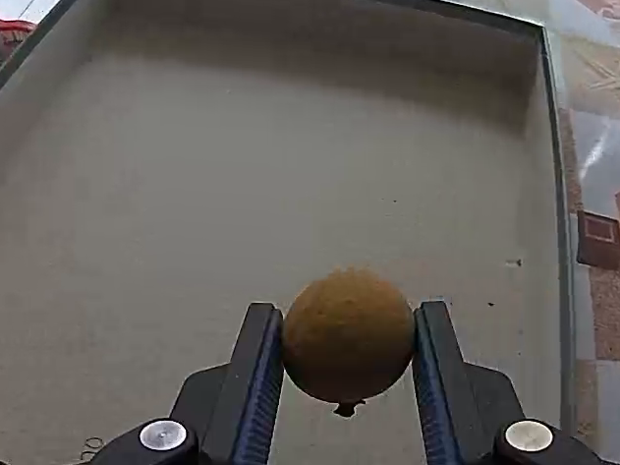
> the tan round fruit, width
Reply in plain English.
Edge to edge, the tan round fruit spans 2.7 centimeters.
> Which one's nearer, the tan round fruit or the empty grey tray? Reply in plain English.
Of the two, the tan round fruit and the empty grey tray, the one nearest the camera is the tan round fruit.
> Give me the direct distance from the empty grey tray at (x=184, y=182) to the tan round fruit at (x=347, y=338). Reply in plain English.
The distance of the empty grey tray from the tan round fruit is about 13.1 centimeters.
